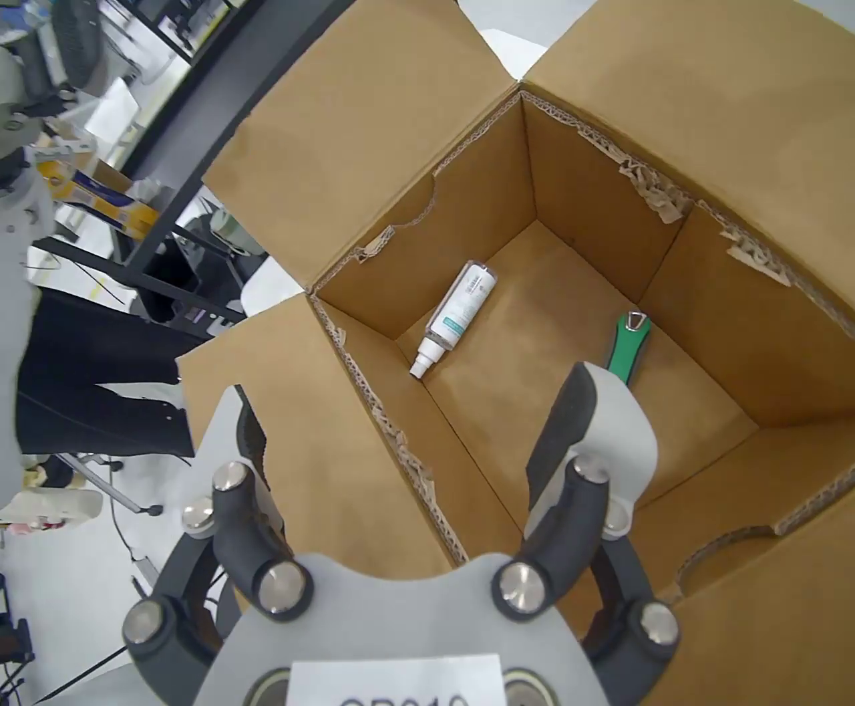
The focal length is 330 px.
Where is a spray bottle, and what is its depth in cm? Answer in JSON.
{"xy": [461, 305], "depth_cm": 34.7}
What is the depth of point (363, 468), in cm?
21.0
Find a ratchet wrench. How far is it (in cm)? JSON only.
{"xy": [626, 351], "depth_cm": 29.4}
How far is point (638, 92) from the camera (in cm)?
18.3
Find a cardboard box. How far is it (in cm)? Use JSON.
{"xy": [373, 132], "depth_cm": 24.6}
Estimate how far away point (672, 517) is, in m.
0.228
